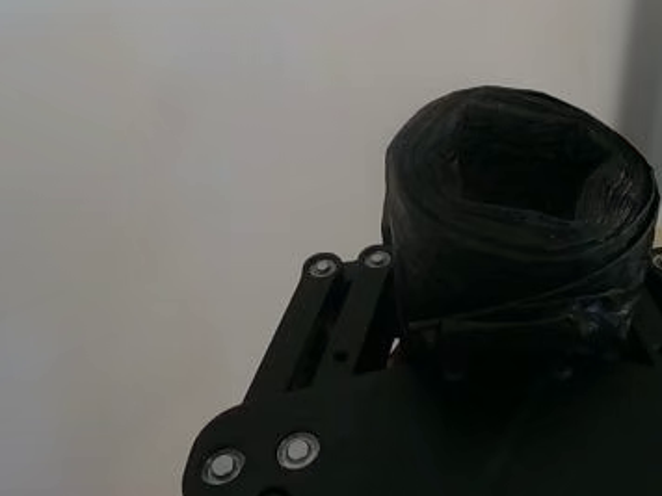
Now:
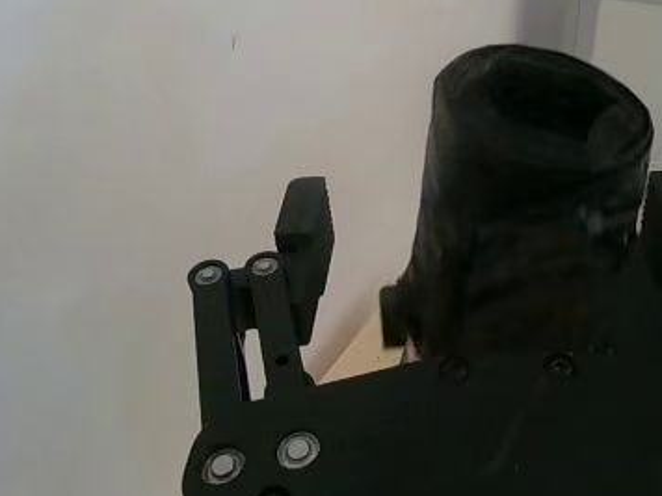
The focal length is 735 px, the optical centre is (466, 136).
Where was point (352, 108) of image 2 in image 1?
[491, 49]
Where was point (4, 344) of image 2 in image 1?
[246, 192]
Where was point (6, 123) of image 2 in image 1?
[260, 22]
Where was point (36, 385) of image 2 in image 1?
[262, 229]
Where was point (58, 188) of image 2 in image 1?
[286, 78]
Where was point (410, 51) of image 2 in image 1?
[541, 4]
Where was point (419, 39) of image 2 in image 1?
out of view
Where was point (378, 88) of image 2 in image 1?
[513, 35]
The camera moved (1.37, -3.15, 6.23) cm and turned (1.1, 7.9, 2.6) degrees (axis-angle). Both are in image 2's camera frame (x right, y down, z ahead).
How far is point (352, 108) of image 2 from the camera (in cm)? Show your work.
In image 1: (491, 49)
Lens distortion: small
With the camera's turn undone = (491, 49) rotated by (-1.1, -7.9, -2.6) degrees = (386, 64)
Shift in y = 64 − 108 = -44 px
Pixels from centre = 64 − 136 = -72 px
Depth = (focal length × move down − pixels from centre × move ahead) ÷ shift = (735 × (-3.15) − (-72) × 6.23) ÷ (-44) = (-2315.25 − (-448.56)) ÷ (-44) = -1866.69 ÷ (-44) = 42.4 cm
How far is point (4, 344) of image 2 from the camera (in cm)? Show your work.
In image 1: (246, 192)
Lens distortion: too large to triangulate
Estimated depth ≈ 22.9 cm
